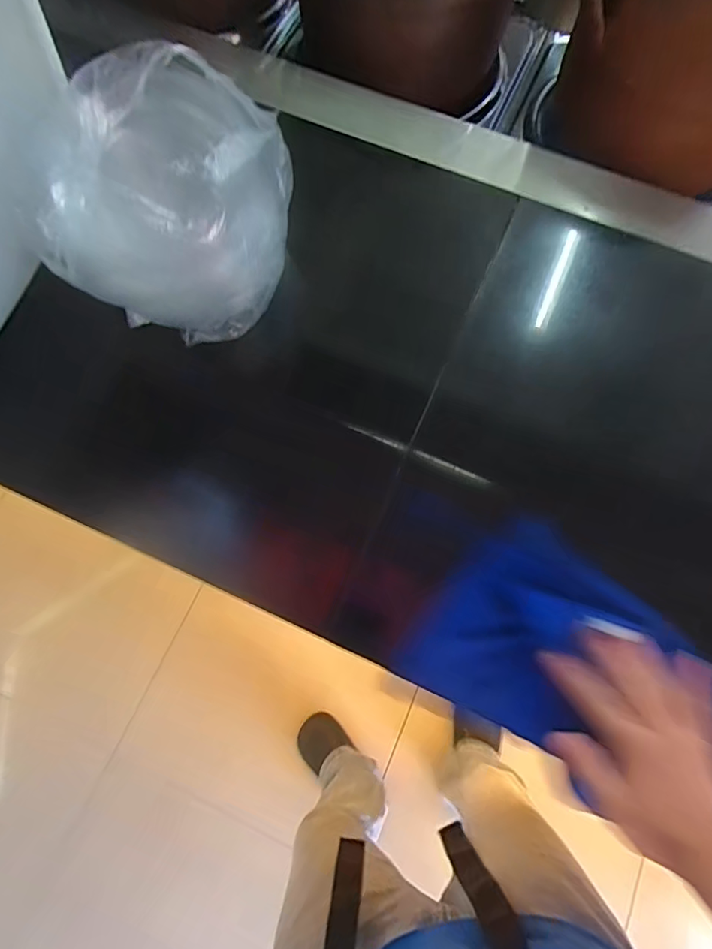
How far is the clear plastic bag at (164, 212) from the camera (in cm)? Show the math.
Opposite edges: (185, 45), (187, 344)
Real span ≈ 25.5 cm
Apparent span = √((187 - 185)² + (344 - 45)²) = 299 px
Focal length ≈ 500 px
Depth = focal length × real span / apparent span = 500 × 25.5 / 299 = 42.6 cm
